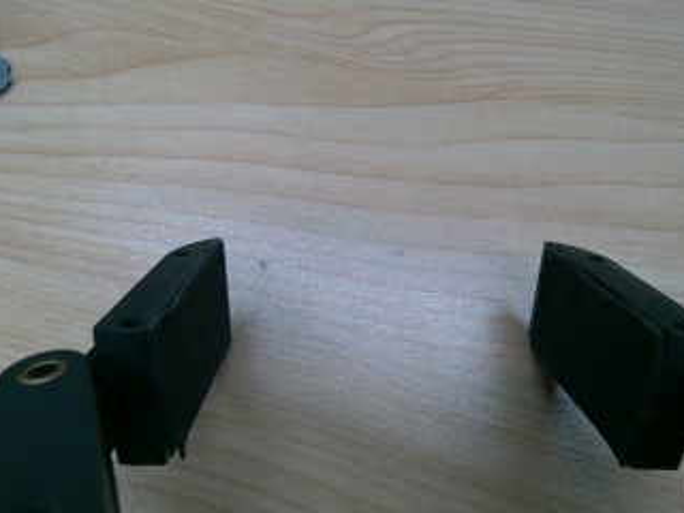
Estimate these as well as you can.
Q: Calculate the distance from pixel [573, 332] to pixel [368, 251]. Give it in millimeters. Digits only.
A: 50
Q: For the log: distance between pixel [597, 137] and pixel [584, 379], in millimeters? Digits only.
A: 85
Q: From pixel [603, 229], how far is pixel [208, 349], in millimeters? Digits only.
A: 100
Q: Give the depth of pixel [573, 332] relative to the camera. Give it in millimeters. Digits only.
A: 79
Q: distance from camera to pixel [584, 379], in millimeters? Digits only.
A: 77
